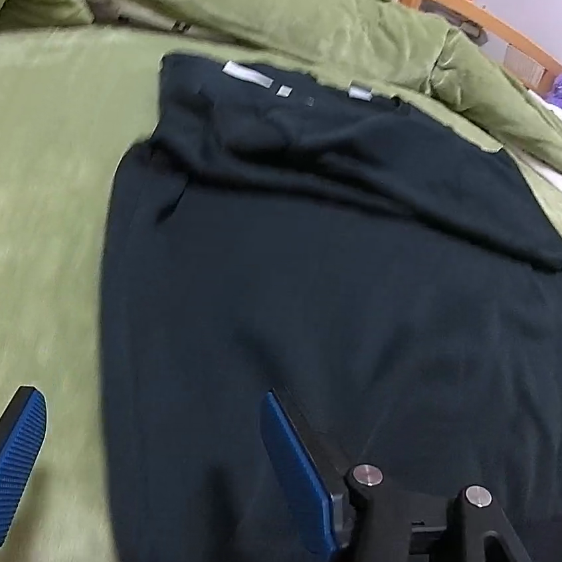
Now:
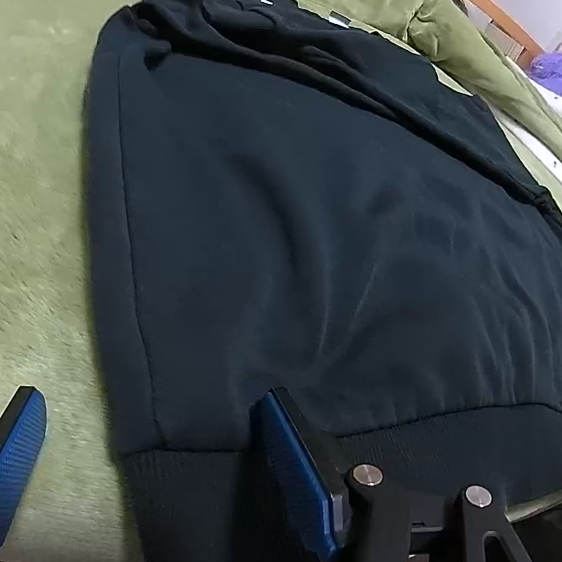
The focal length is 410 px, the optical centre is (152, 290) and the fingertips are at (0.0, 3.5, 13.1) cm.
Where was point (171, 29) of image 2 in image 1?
[184, 163]
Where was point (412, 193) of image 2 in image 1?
[425, 324]
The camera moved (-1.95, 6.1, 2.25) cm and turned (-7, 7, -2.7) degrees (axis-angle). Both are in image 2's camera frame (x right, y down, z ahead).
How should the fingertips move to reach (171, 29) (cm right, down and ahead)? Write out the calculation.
Match in image 1: (184, 163)
Lens distortion: too large to triangulate
Estimated depth ~ 24.7 cm
Right of the camera ~ 1.3 cm
Down from the camera ~ -18.5 cm
From the fingertips = (right, down, depth) - fingertips = (1.3, -18.5, 24.7) - (0.0, 3.5, 13.1) = (1.3, -22.0, 11.6) cm
Between the fingers? no
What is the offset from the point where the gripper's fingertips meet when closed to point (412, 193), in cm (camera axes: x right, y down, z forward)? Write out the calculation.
Match in image 1: (425, 324)
Lens distortion: too large to triangulate
Estimated depth ~ 20.5 cm
Right of the camera ~ 15.6 cm
Down from the camera ~ -5.8 cm
From the fingertips = (right, down, depth) - fingertips = (15.6, -5.8, 20.5) - (0.0, 3.5, 13.1) = (15.6, -9.3, 7.4) cm
Between the fingers? no
